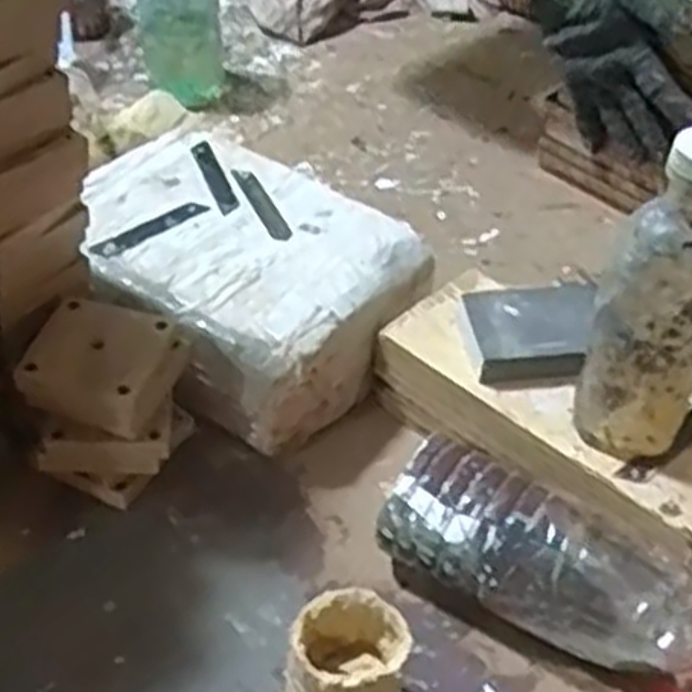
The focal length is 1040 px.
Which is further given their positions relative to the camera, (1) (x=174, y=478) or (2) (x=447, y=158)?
(2) (x=447, y=158)

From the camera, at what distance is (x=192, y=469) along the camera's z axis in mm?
739

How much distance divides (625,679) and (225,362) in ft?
1.07

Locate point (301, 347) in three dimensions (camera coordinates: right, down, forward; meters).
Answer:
(-0.030, 0.001, 0.709)

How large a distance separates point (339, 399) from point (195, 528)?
0.475ft

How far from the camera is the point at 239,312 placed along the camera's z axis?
2.368ft

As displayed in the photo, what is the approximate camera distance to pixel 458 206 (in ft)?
3.26

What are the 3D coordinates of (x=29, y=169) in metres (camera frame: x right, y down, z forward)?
(-0.188, -0.105, 0.615)

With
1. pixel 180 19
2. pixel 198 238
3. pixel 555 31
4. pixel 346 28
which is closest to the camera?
pixel 198 238

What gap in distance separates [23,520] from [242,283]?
0.736 feet

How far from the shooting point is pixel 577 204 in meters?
0.97

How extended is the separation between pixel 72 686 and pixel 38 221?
0.29 metres

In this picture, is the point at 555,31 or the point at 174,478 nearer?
the point at 174,478

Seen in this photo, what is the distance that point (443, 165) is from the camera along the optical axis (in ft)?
3.40

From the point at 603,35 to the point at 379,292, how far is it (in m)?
0.31

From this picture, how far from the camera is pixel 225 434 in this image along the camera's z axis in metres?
0.76

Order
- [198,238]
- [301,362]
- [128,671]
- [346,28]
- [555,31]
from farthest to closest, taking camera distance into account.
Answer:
[346,28] > [555,31] > [198,238] > [301,362] > [128,671]

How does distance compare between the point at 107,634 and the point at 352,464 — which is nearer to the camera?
the point at 107,634

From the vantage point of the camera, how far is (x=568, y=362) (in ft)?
2.38

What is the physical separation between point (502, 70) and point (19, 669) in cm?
79.6

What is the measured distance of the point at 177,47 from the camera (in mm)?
1050

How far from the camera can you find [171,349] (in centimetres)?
68.6

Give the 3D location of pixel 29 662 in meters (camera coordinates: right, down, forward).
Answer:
(-0.192, 0.192, 0.614)
